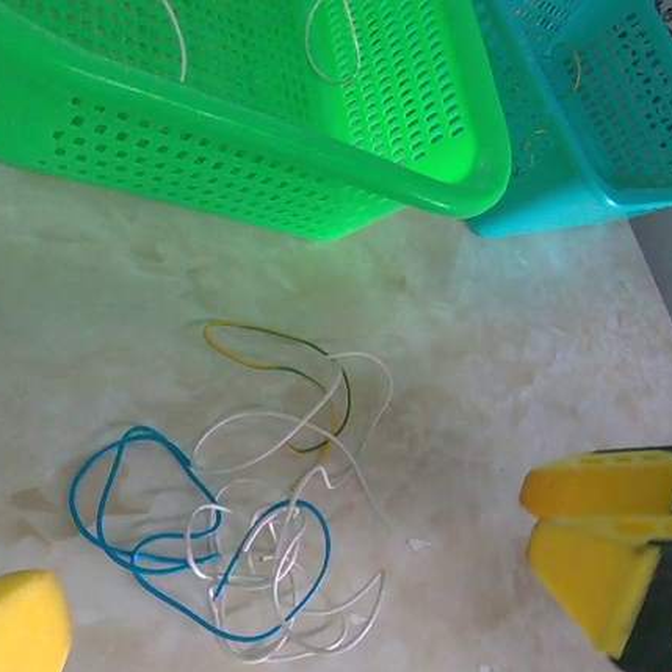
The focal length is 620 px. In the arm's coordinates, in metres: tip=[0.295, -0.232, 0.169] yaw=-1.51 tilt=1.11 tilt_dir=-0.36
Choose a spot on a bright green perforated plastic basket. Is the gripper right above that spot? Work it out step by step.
Bright green perforated plastic basket: at (61, 86)
Where the gripper would land: (69, 662)
Error right in the image ~ -0.061 m
Error up in the image ~ 0.134 m
Image right, in the arm's axes = (cos(yaw), sin(yaw)) = (cos(-1.51), sin(-1.51)) = (0.061, -0.998)
Image up, in the arm's axes = (-sin(yaw), cos(yaw)) = (0.998, 0.061)
Move = error right * image right + error up * image up = -0.061 * (0.061, -0.998) + 0.134 * (0.998, 0.061) = (0.130, 0.069) m
Target = tip + move = (0.295, -0.232) + (0.130, 0.069) = (0.425, -0.163) m
Distance to move = sqrt(0.130**2 + 0.069**2) = 0.147 m
Lined up (within 0.02 m)? 0.147 >= 0.02, so no
